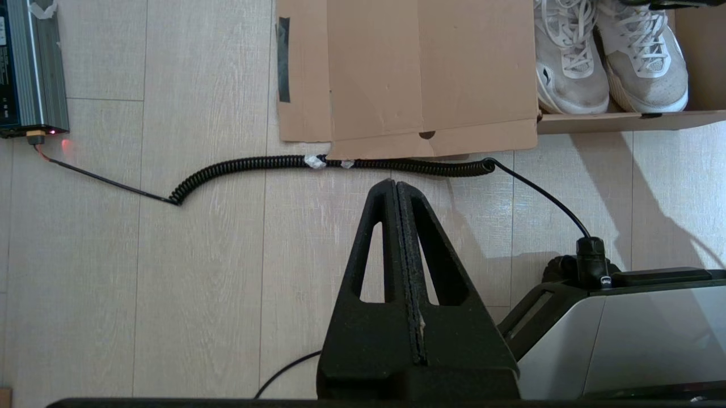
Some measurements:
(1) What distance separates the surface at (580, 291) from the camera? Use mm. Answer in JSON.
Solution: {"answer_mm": 395}
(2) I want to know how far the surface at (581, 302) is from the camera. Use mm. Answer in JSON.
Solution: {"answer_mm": 384}
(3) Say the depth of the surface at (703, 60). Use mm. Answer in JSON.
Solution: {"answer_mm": 592}
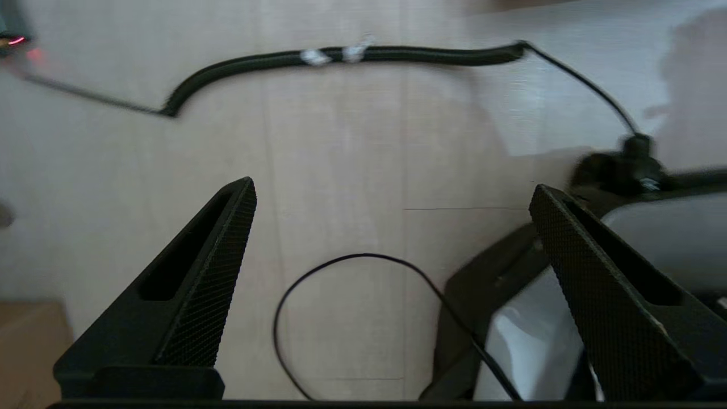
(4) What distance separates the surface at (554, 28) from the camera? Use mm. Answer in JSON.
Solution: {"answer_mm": 515}
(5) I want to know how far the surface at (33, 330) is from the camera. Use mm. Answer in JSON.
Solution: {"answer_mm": 626}
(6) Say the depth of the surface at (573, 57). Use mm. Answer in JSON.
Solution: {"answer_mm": 524}
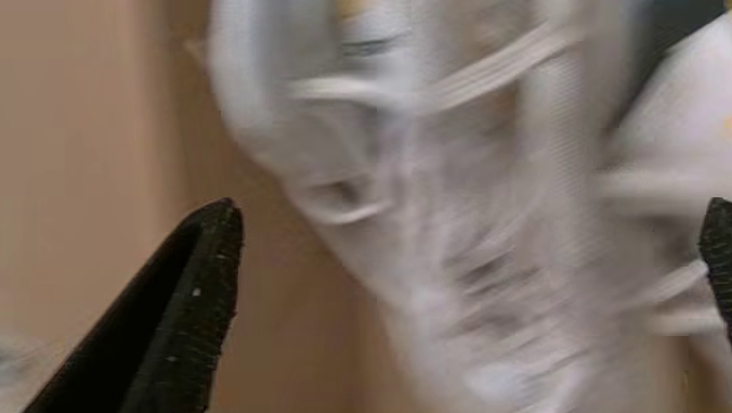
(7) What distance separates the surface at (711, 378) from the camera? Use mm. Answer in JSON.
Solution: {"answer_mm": 261}
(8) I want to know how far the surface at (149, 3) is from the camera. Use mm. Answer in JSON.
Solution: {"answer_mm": 235}
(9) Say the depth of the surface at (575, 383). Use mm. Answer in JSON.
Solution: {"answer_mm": 251}
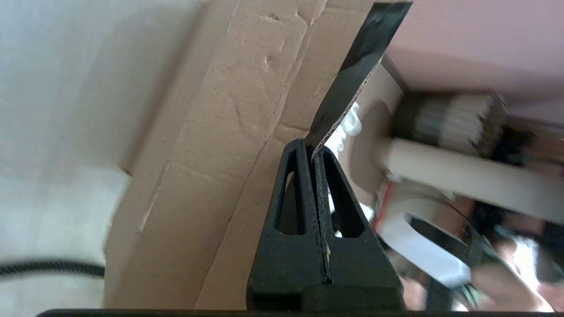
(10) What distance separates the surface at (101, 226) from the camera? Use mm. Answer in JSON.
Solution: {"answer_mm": 444}
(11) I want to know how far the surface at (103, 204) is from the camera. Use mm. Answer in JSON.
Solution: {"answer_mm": 438}
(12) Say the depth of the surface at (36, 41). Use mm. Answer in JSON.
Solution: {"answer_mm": 361}
